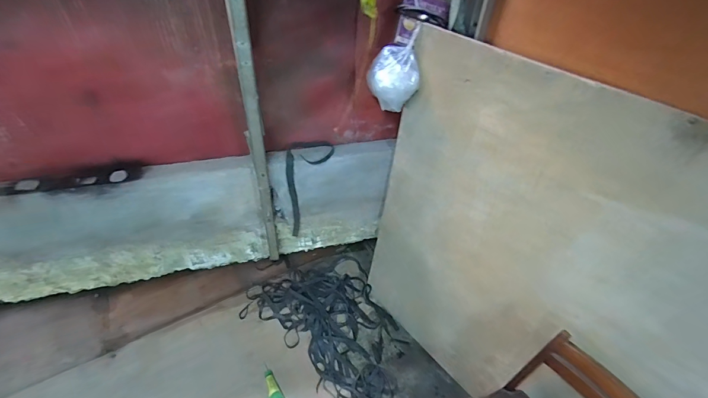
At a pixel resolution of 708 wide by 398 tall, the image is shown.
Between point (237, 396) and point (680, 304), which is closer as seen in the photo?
point (680, 304)

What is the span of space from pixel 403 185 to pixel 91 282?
121.5cm

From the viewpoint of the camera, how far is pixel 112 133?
1.03 meters

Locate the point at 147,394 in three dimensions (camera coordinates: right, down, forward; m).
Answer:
(-0.800, 0.759, 1.297)

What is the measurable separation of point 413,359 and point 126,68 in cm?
148.2

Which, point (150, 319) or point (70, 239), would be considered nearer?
point (70, 239)

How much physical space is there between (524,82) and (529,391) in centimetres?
94.9

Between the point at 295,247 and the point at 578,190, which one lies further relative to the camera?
the point at 295,247

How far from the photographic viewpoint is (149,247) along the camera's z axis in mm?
1229

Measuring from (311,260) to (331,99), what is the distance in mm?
958

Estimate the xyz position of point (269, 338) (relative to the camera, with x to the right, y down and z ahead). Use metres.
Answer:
(-0.374, 0.618, 1.482)

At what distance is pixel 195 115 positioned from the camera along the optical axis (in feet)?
3.43

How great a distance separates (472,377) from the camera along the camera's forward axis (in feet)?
4.22

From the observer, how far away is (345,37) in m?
1.02

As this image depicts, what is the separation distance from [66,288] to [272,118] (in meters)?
0.99

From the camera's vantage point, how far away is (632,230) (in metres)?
0.70

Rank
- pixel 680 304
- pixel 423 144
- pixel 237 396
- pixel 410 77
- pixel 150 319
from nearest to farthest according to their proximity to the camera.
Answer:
1. pixel 680 304
2. pixel 410 77
3. pixel 423 144
4. pixel 237 396
5. pixel 150 319

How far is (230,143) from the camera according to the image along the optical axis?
1.10m

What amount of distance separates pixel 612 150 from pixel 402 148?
0.59 metres

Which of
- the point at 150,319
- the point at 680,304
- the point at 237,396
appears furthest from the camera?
the point at 150,319

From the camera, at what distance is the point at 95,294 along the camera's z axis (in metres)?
1.56

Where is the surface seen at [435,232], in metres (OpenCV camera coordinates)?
(0.287, 0.118, 1.178)

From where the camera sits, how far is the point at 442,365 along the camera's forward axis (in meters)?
1.44
